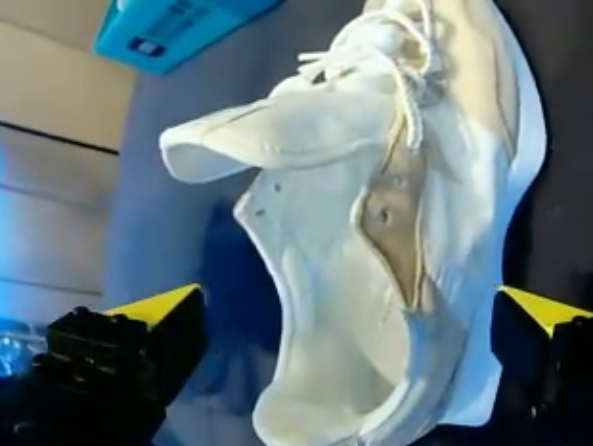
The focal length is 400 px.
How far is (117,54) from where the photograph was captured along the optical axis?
0.583 metres

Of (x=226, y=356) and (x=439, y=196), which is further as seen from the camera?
(x=226, y=356)

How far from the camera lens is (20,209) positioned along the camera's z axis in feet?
5.188

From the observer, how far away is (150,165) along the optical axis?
65.5cm

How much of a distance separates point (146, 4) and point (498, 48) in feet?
1.398

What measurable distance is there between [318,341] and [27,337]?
7.041 ft

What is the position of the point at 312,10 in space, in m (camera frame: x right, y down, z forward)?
(0.012, -0.206, 0.354)

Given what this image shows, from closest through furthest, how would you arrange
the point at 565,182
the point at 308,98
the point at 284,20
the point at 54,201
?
the point at 308,98 < the point at 565,182 < the point at 284,20 < the point at 54,201

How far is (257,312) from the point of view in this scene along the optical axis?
37.6cm

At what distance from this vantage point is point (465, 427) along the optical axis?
20.9 cm

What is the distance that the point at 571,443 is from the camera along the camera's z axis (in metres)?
0.158

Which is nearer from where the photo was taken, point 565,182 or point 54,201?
point 565,182

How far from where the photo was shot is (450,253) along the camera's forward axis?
0.490 ft

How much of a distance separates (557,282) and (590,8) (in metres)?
0.156

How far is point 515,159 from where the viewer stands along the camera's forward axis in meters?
0.177

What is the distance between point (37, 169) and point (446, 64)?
192.2 centimetres

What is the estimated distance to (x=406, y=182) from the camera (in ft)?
0.466

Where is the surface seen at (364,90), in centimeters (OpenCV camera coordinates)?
(2.7, -5.2, 15.1)

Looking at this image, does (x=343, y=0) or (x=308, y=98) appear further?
(x=343, y=0)

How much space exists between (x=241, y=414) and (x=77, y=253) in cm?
178.9

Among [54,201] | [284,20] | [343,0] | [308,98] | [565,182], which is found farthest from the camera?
[54,201]

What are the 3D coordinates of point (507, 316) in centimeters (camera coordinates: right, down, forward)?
(5.4, 2.7, 9.4)

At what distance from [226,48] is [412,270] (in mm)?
442
